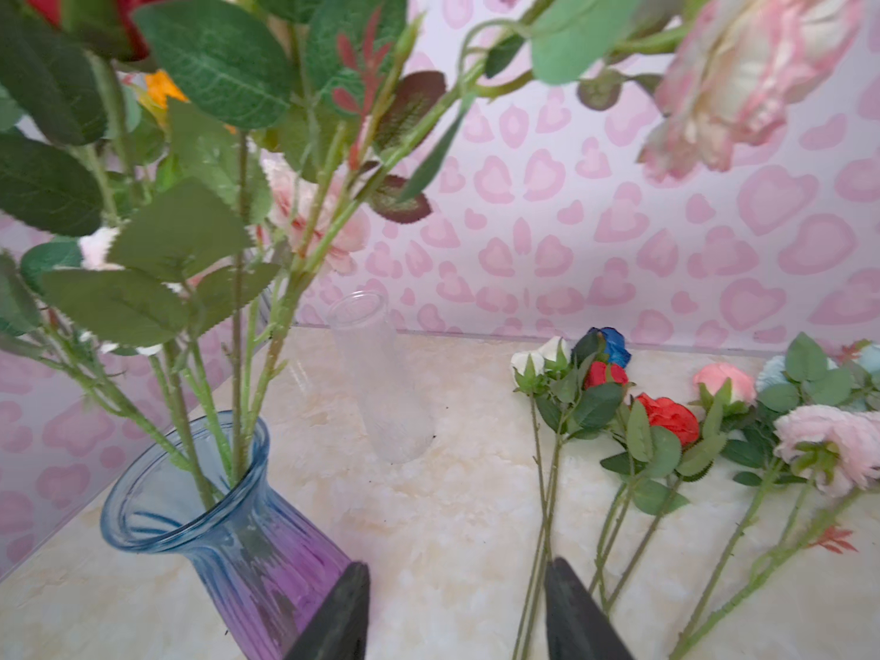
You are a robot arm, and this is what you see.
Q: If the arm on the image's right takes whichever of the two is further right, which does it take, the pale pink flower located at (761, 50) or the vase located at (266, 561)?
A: The pale pink flower
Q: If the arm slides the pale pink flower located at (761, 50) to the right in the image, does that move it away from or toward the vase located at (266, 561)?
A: Away from
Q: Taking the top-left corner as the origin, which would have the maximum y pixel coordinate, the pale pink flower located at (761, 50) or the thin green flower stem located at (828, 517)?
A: The thin green flower stem
